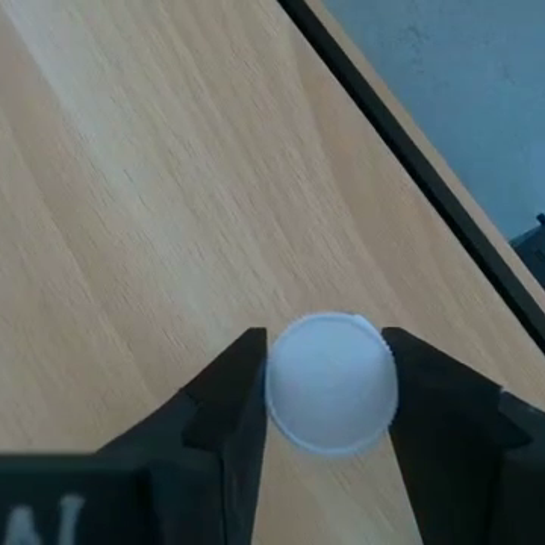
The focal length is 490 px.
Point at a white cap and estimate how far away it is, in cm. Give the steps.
Position in the image: (330, 371)
Edge pixels: (331, 314), (331, 456)
Span in pixels = 456 - 314 = 142 px
True span ≈ 2.6 cm
Distance from the camera = focal length * true span / span in pixels = 490 * 2.6 / 142 = 9.0 cm
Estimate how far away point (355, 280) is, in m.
0.16
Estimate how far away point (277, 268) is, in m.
0.16
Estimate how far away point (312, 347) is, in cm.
9.2
